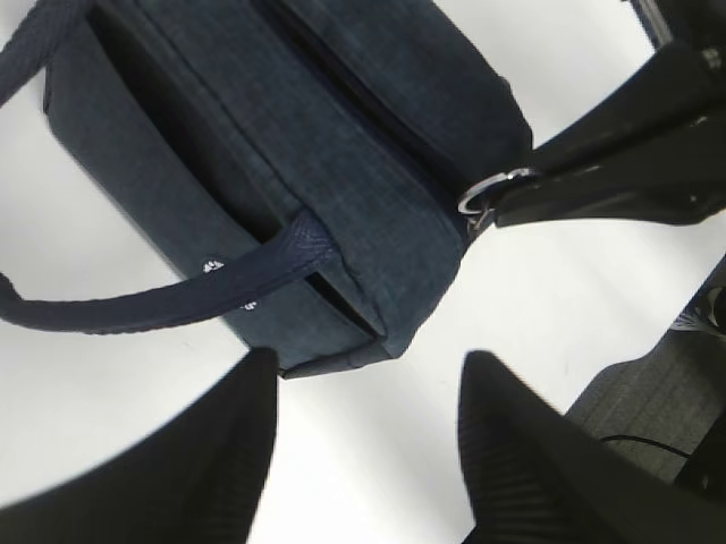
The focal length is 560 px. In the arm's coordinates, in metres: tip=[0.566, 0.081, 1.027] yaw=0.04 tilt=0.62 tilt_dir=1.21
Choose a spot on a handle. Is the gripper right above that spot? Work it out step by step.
Handle: at (303, 246)
Where the gripper would land: (257, 374)
Error right in the image: about -0.007 m, ignoring height (the point only appears right of the landing spot because of the viewpoint)
Error up in the image: about 0.045 m
Image right, in the arm's axes = (cos(yaw), sin(yaw)) = (cos(0.04), sin(0.04)) = (0.999, 0.040)
Image up, in the arm's axes = (-sin(yaw), cos(yaw)) = (-0.040, 0.999)
Move = error right * image right + error up * image up = -0.007 * (0.999, 0.040) + 0.045 * (-0.040, 0.999) = (-0.009, 0.045) m
Goal = tip + move = (0.566, 0.081) + (-0.009, 0.045) = (0.557, 0.126) m
Distance to move = sqrt((-0.009)^2 + 0.045^2) = 0.046 m
Lined up (within 0.02 m)? 0.046 >= 0.02, so no
